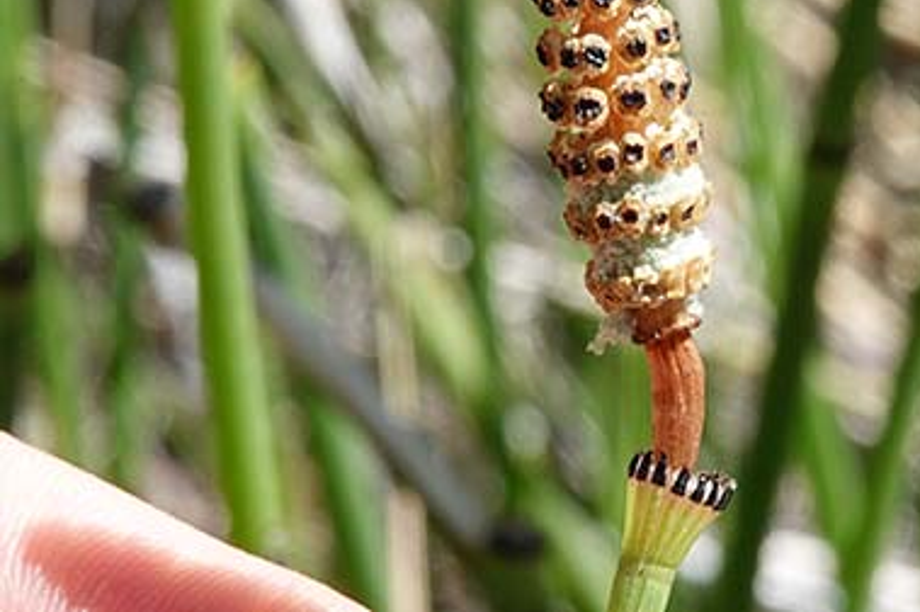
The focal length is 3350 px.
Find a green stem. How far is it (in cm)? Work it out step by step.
Pixel: (316, 409)
Edge pixels: (243, 117), (379, 608)
Apparent size = √((379 − 243)² + (608 − 117)²) = 509 px
Actual size ≈ 3.6 cm
Distance from the camera = focal length × actual size ÷ apparent size = 3350 × 3.6 ÷ 509 = 23.7 cm
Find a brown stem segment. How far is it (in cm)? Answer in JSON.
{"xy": [676, 397], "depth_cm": 15.0}
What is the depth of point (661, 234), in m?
0.147
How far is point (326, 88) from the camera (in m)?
0.277
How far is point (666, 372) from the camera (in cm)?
15.0
